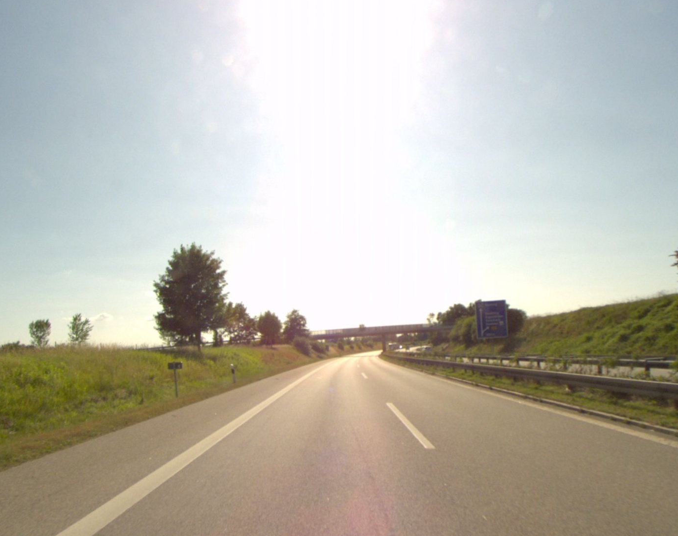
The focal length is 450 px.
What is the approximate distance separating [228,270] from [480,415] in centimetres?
3483

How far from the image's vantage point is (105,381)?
1756cm

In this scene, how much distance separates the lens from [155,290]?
3861 cm

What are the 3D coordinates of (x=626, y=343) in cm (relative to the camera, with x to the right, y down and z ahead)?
(2358, 633, 3686)

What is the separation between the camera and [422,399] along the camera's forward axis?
47.1 feet

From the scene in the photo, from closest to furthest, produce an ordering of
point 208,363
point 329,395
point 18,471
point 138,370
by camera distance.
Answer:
1. point 18,471
2. point 329,395
3. point 138,370
4. point 208,363

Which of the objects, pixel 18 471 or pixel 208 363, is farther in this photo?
pixel 208 363

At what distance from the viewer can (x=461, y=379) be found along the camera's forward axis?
2056 centimetres

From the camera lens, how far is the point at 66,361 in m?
18.1

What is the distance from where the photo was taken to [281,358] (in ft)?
198

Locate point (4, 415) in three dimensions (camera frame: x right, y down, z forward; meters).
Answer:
(-9.04, 3.93, 11.39)

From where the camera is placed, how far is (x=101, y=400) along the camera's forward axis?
15903 millimetres

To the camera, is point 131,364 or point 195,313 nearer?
point 131,364

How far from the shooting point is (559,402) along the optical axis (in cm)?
1150

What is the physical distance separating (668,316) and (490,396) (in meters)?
29.9

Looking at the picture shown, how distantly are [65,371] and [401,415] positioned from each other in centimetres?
1343

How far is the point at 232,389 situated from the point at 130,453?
39.4ft

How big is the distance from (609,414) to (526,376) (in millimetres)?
4542

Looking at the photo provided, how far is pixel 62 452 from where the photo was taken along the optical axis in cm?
729

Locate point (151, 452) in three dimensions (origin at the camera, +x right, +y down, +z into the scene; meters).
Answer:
(-3.26, 3.14, 7.20)

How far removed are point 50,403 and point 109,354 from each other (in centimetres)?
1132

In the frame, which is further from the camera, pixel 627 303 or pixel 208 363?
pixel 627 303

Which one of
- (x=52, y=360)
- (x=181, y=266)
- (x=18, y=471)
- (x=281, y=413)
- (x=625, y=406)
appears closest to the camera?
(x=18, y=471)
